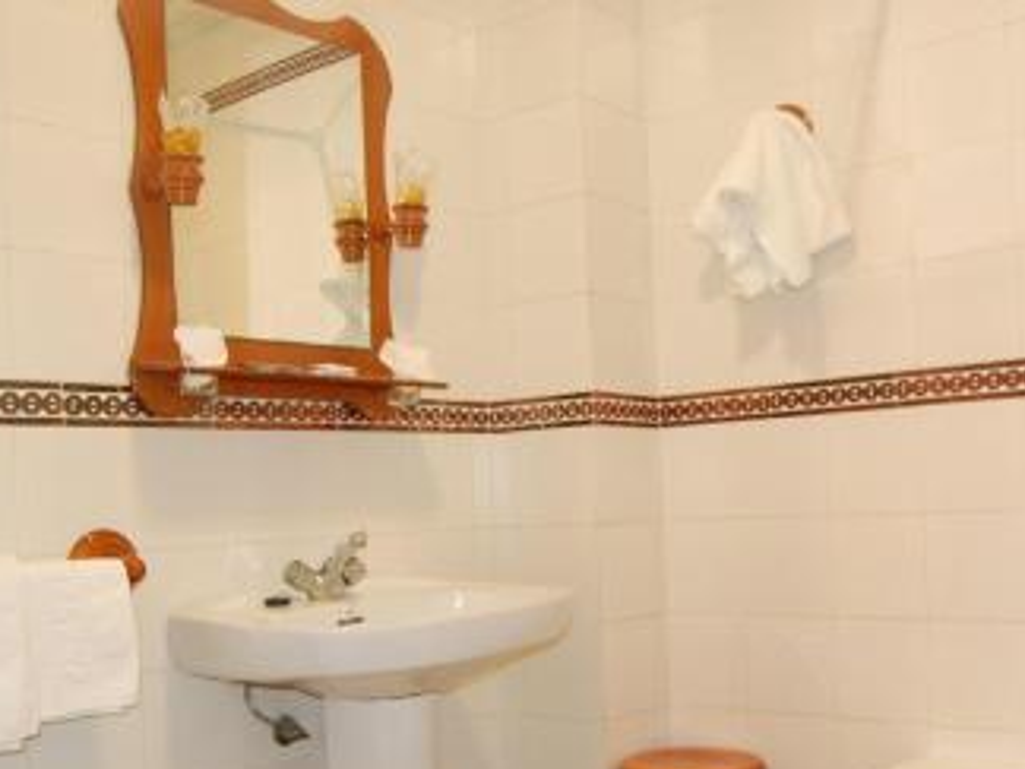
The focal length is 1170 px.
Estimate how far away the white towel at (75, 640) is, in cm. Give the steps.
Endpoints: (83, 559), (83, 717)
Real span ≈ 24.3 cm
Span in the image = 717 - 559 = 158 px
Depth = focal length · real span / span in the image = 1170 · 24.3 / 158 = 179.9 cm
